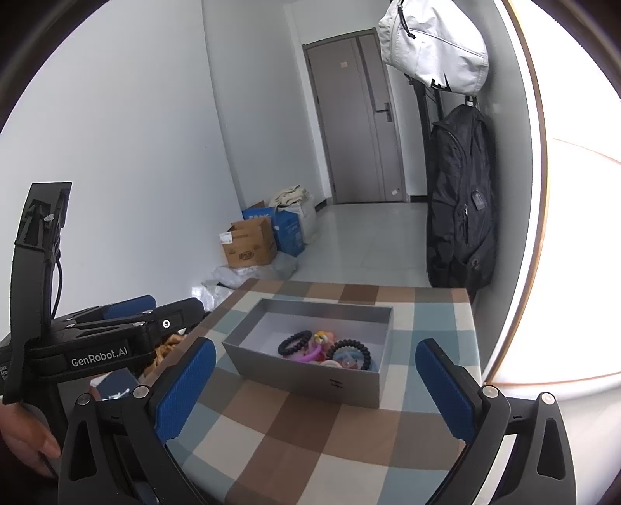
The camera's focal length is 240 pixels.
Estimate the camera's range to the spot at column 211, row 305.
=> 1124 mm.
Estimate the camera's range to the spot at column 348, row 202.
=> 2663 mm.
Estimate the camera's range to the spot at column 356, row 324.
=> 290 mm.
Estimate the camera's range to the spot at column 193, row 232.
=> 1140 mm.
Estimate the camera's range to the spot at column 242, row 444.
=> 192 mm.
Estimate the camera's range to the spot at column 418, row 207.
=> 2166 mm.
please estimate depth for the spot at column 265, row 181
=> 1692 mm.
